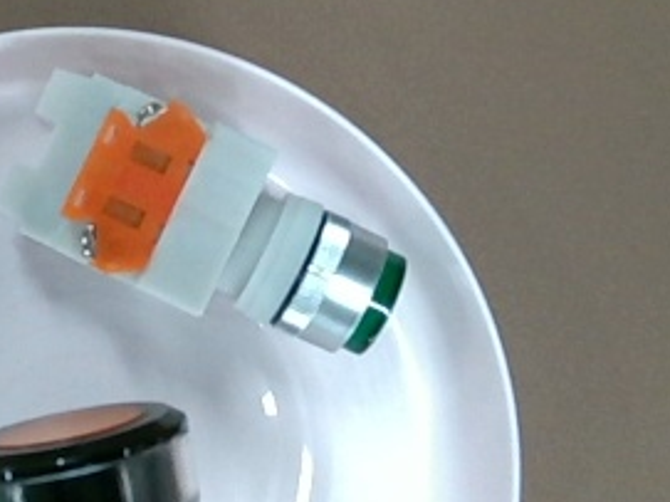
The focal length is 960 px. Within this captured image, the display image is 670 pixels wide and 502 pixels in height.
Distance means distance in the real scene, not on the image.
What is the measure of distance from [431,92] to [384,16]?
2.1 centimetres

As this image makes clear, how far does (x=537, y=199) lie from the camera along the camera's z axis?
0.748ft

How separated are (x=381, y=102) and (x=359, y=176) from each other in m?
0.025

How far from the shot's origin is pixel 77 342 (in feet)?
0.680

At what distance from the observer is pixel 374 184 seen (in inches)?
8.09

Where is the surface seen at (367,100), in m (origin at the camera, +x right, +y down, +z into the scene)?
(0.007, -0.034, 0.222)

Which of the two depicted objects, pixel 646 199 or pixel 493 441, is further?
pixel 646 199

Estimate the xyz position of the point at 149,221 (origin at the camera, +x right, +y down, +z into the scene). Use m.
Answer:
(-0.036, -0.006, 0.181)

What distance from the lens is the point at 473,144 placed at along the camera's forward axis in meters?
0.226

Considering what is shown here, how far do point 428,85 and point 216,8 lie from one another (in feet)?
0.169

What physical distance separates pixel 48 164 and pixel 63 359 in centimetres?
4.6

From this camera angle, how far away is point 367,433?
0.215m

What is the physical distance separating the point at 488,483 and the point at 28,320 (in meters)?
0.105

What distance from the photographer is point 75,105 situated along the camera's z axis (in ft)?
0.620

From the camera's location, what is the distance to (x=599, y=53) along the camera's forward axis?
0.231 meters

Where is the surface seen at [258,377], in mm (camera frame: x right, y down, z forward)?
(-17, 28, 214)

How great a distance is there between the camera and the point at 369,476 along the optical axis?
215mm

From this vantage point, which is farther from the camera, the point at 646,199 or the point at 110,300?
the point at 646,199

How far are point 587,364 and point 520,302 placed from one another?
0.068 ft

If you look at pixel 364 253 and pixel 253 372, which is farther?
pixel 253 372

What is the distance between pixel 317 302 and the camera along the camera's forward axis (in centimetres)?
19.1
